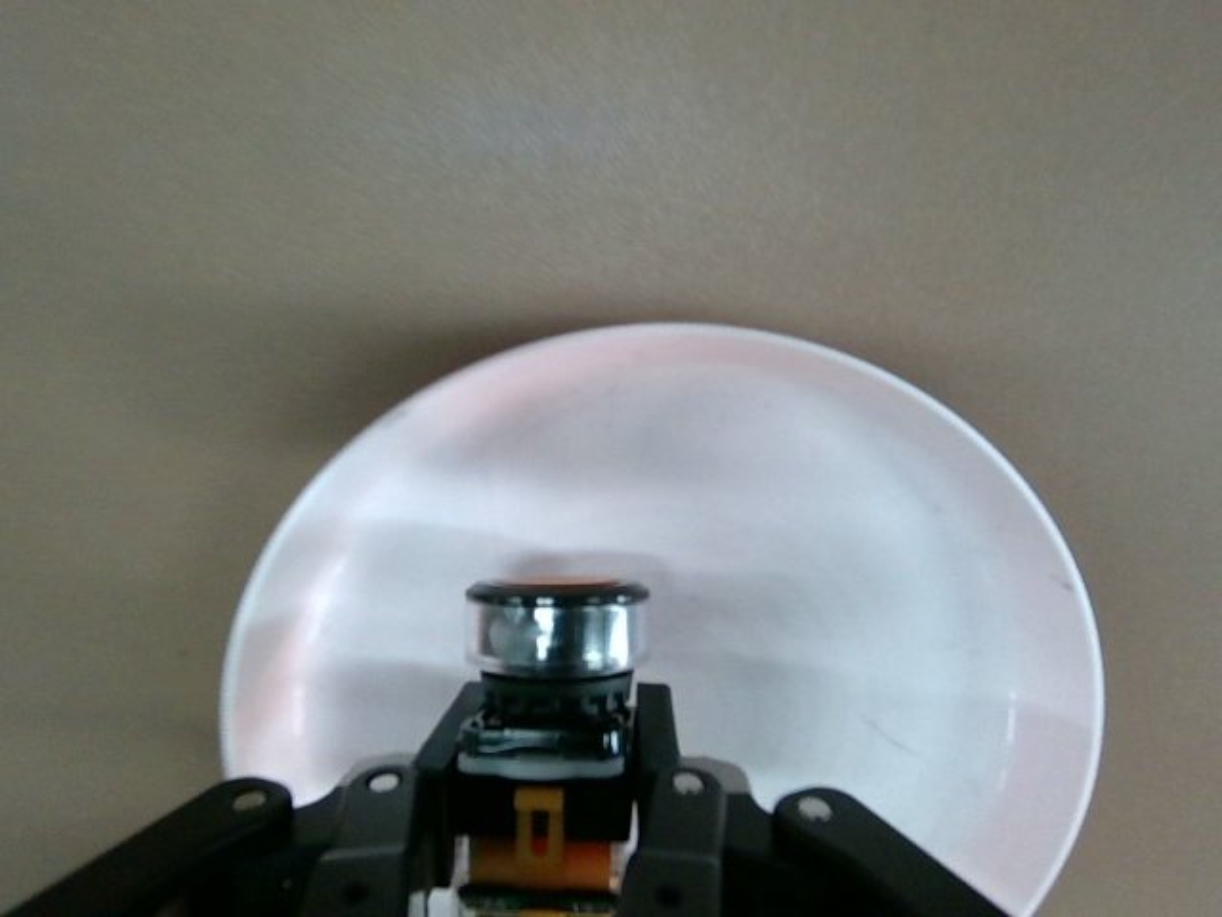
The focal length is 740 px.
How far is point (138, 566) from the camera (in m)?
0.168
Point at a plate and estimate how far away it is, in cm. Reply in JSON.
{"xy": [871, 621], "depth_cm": 16.5}
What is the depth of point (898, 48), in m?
0.143
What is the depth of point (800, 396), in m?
0.151
